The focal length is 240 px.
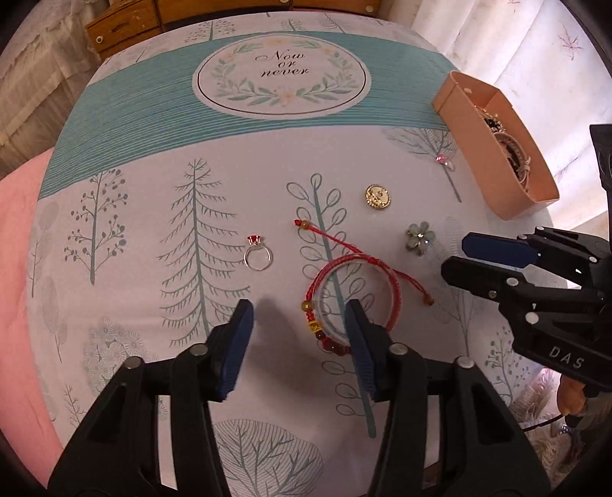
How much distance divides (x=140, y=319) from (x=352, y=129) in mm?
226

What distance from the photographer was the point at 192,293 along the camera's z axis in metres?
0.137

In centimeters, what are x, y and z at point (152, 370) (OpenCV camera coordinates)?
(-5.7, 5.0, 6.6)

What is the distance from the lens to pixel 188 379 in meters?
0.061

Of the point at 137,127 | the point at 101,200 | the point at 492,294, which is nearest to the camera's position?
the point at 492,294

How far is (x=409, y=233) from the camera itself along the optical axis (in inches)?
6.30

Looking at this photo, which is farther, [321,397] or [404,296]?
[404,296]

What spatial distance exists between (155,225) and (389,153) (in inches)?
7.71

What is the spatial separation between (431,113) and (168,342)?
1.076 feet

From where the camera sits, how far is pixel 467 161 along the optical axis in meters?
0.190

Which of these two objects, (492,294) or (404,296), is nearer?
(492,294)

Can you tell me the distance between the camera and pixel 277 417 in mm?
117

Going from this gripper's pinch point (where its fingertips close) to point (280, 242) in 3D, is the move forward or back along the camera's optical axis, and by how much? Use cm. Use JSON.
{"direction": "forward", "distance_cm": 2.1}

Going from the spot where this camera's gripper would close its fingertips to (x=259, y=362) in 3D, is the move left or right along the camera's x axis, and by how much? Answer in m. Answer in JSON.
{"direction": "left", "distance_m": 0.025}

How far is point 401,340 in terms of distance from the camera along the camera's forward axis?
137 millimetres

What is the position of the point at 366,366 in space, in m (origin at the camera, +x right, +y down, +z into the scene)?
(0.024, 0.045, 0.073)

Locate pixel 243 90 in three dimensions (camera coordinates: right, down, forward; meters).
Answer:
(-0.056, -0.150, 0.196)

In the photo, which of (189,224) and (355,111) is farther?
(355,111)

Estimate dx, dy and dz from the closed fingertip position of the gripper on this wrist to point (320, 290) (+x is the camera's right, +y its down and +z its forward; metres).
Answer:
(0.013, -0.004, 0.013)

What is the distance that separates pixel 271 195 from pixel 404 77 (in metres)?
0.248

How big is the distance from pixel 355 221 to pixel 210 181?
0.109m

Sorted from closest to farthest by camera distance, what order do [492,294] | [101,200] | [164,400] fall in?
[492,294]
[164,400]
[101,200]

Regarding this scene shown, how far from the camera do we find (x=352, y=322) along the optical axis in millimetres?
99

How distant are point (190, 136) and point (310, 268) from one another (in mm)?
152

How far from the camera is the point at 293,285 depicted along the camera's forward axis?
144mm

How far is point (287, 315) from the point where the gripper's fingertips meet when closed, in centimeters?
1.5

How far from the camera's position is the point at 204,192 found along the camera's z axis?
15.9 cm
